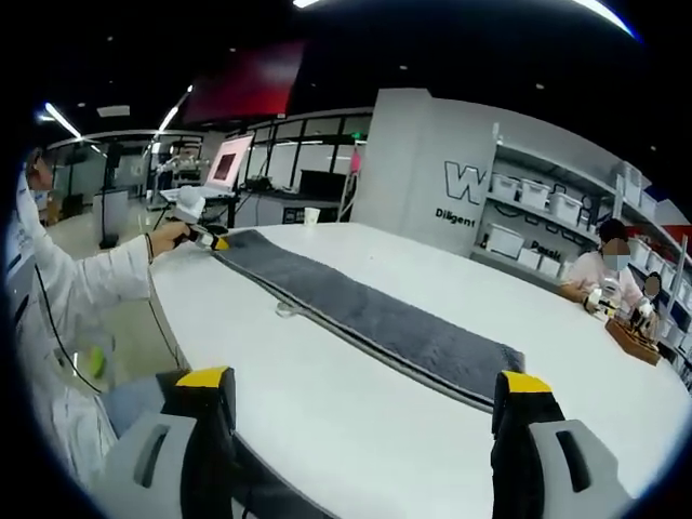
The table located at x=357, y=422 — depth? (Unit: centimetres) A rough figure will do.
Roughly 19cm
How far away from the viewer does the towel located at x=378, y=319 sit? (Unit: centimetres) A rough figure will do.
Roughly 36cm
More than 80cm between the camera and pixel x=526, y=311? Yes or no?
No
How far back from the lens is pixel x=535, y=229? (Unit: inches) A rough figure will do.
Roughly 83in
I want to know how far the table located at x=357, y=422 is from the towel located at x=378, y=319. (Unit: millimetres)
Roughly 191mm
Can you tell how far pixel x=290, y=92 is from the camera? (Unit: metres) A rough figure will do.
Roughly 0.59m
